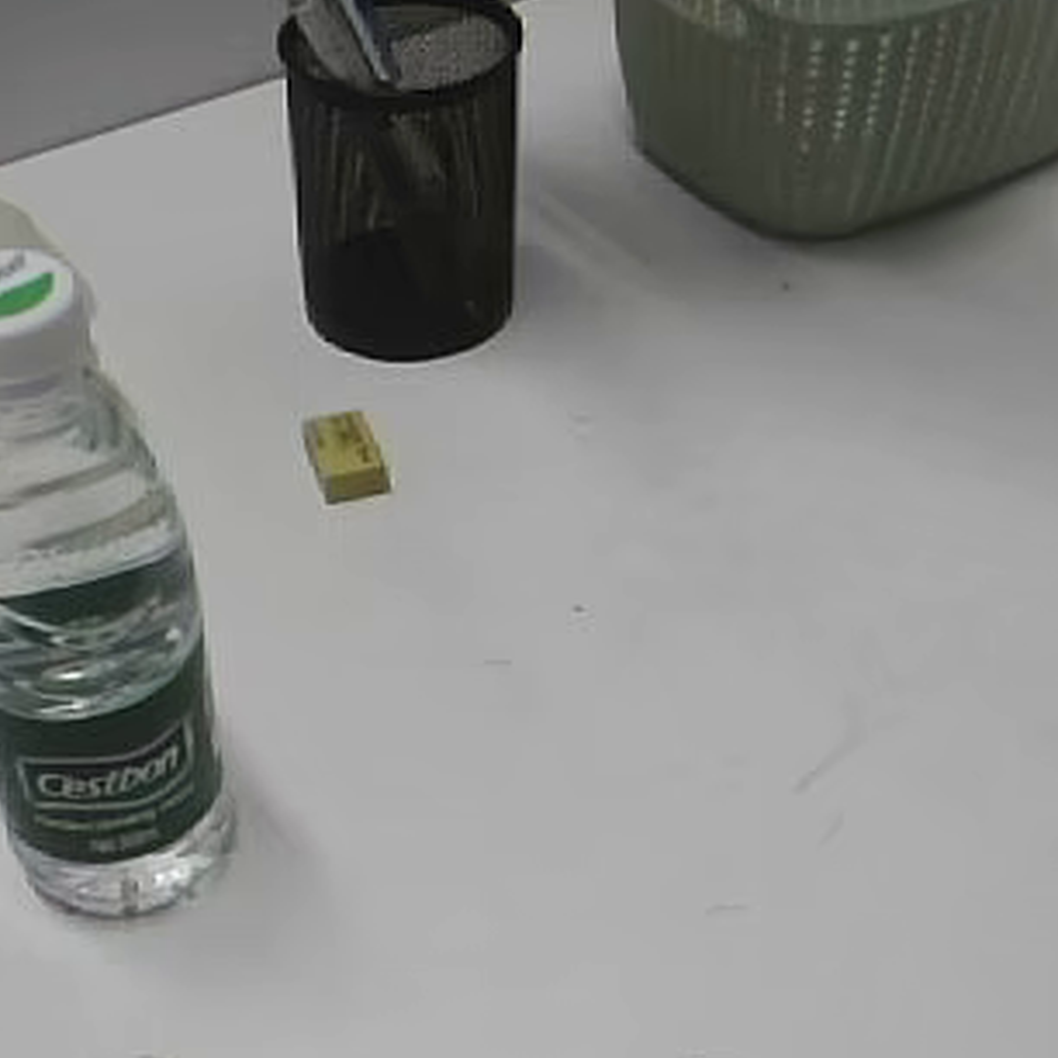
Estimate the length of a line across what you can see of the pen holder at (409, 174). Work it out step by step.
Physical span ≈ 7.3 cm
Edge pixels: (295, 169), (513, 169)
Span in the image = 513 - 295 = 218 px
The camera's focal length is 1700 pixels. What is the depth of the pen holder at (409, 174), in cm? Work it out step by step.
Distance = focal length · physical span / span in the image = 1700 · 7.3 / 218 = 56.9 cm
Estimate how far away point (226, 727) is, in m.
0.48
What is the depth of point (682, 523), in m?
0.54
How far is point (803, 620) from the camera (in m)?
0.51
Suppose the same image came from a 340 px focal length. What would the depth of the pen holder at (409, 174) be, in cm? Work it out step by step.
Distance = focal length · physical span / span in the image = 340 · 7.3 / 218 = 11.4 cm
